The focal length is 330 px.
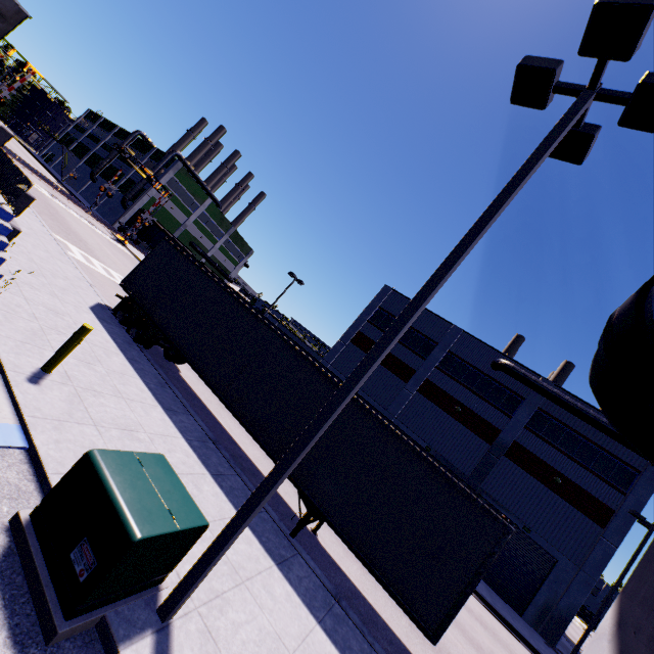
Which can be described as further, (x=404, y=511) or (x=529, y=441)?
(x=529, y=441)

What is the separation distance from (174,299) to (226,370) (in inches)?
159

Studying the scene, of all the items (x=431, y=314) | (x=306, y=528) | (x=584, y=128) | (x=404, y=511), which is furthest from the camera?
(x=431, y=314)

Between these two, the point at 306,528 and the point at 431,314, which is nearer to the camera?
the point at 306,528

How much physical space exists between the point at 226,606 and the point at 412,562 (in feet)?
13.4

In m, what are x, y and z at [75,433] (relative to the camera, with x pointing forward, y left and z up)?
(5.69, 4.38, -1.86)

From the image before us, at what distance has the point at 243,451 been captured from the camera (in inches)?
456

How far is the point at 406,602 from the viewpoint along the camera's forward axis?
681 centimetres

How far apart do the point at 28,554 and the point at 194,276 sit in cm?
1013

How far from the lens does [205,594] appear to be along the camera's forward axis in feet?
15.8

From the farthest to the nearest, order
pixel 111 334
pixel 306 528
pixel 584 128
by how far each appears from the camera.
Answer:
1. pixel 111 334
2. pixel 306 528
3. pixel 584 128

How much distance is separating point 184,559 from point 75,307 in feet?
30.7

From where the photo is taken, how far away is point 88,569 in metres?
3.41

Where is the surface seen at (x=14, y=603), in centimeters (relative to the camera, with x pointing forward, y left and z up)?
(325, 310, -275)

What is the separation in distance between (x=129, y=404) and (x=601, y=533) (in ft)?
96.5

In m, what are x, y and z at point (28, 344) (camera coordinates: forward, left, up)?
(6.96, 6.36, -0.38)

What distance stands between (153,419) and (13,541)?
4.52 metres

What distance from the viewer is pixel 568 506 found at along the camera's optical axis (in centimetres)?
2288

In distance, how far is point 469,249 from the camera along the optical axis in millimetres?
4816

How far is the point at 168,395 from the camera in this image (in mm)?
10094

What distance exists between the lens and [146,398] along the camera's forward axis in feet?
29.2

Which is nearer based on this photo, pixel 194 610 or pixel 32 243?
pixel 194 610

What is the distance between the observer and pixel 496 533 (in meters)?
6.81
